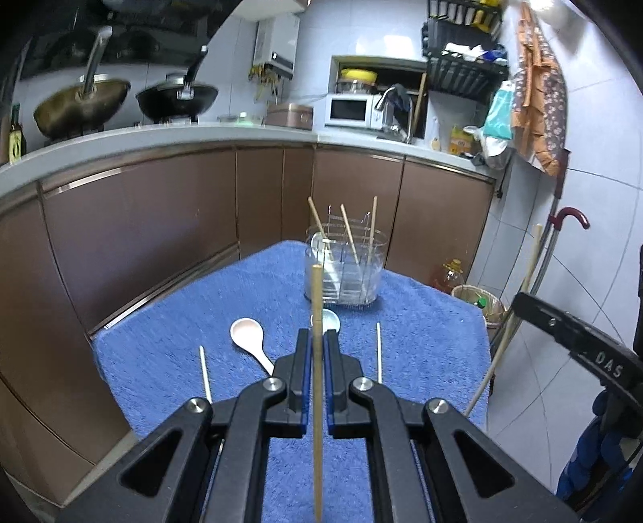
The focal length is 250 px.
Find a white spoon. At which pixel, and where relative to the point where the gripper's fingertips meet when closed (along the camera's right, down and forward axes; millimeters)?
[249, 336], offset (-104, 66, 230)

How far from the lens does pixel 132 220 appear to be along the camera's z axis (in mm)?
408

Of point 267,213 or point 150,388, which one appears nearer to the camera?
point 150,388

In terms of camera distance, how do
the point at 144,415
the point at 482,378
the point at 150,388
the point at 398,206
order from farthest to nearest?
the point at 398,206, the point at 482,378, the point at 150,388, the point at 144,415

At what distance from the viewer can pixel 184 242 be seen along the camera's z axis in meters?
0.58

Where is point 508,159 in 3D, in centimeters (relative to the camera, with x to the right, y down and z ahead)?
(76.3, -44.7, 68.7)

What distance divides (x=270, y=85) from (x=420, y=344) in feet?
6.04

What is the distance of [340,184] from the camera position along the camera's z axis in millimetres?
1187

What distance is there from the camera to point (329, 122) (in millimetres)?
1542

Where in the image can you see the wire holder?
[346,266]

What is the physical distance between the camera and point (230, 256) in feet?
2.56

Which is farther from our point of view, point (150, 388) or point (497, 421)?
point (497, 421)

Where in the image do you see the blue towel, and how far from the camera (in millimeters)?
(161, 342), 331 millimeters

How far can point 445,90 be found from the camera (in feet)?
3.67

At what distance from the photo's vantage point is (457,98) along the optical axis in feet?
3.67

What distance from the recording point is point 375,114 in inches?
53.44

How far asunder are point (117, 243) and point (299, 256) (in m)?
0.45

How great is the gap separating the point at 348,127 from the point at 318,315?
5.725 ft

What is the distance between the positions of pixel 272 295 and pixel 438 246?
37.43 inches

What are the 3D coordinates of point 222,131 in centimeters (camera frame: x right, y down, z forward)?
(-26.2, -38.4, 56.5)
